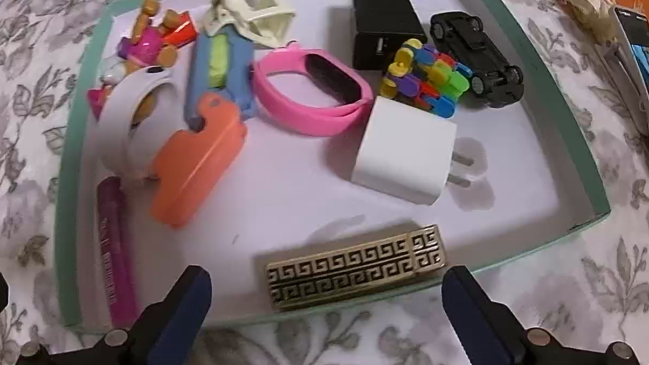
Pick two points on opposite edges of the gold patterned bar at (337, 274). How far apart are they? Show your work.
Real size ≈ 8.0 cm
Endpoints: (269, 290), (444, 249)
Size in the image = √((444 − 269)² + (290 − 249)²) = 180 px
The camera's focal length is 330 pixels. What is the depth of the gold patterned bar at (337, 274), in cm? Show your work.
Depth = focal length × real size ÷ size in the image = 330 × 8.0 ÷ 180 = 14.7 cm
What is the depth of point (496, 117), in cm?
18.5
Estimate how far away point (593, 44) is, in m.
0.227
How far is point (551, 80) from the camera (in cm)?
16.5
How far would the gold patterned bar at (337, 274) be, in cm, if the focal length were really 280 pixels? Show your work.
Depth = focal length × real size ÷ size in the image = 280 × 8.0 ÷ 180 = 12.4 cm
